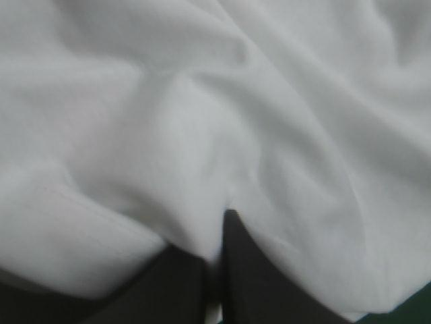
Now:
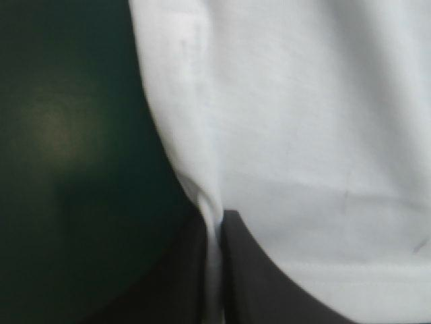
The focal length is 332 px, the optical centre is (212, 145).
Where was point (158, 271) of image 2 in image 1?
on the gripper
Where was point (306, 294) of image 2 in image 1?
on the gripper
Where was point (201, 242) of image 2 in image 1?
on the gripper
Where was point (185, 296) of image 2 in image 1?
on the gripper
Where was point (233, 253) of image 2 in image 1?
on the gripper
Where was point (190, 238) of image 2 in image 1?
on the gripper
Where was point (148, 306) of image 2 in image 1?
on the gripper
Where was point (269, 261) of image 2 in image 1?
on the gripper
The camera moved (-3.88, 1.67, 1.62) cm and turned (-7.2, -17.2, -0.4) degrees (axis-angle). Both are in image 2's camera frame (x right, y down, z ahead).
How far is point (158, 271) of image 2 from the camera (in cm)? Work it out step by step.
Match in image 1: it moves with the camera, so can't triangulate
Depth by eye: about 7.8 cm
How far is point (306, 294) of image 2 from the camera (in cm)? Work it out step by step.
Match in image 1: it moves with the camera, so can't triangulate
Depth by eye: about 6.9 cm
